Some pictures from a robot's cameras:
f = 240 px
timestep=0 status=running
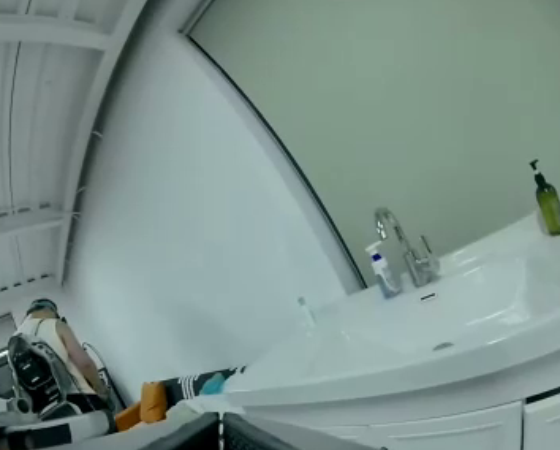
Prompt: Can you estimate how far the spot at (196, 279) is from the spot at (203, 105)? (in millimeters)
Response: 880 millimeters

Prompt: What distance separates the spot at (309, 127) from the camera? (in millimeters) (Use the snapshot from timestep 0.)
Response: 1052 millimeters

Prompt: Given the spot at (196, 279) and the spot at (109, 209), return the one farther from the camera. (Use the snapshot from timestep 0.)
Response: the spot at (109, 209)

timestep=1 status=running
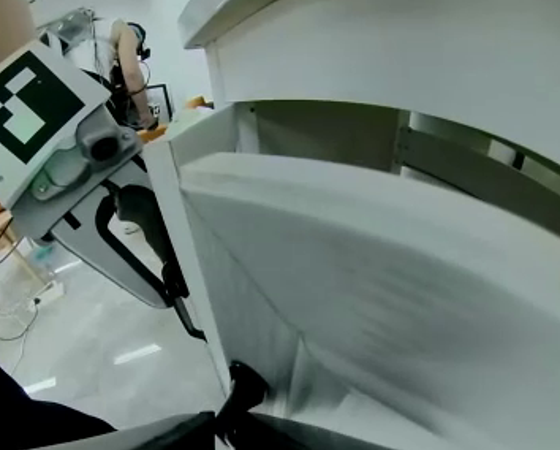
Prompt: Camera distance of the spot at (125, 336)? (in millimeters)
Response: 704 millimeters

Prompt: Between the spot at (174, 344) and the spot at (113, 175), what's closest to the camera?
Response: the spot at (113, 175)

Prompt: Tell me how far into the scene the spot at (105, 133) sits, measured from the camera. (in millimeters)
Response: 113 millimeters

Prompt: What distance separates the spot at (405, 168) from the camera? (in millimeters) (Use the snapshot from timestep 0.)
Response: 894 millimeters

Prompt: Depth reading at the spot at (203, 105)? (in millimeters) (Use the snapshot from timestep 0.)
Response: 1089 millimeters

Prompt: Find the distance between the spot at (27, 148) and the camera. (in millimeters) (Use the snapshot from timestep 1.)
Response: 89 millimeters

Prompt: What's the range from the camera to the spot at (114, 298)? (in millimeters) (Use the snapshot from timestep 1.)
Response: 881 millimeters

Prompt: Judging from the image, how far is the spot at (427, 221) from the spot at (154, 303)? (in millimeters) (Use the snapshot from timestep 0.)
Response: 1654 millimeters

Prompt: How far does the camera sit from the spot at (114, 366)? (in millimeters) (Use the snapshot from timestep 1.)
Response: 595 millimeters

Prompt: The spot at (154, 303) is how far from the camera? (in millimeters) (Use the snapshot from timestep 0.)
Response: 1467 millimeters

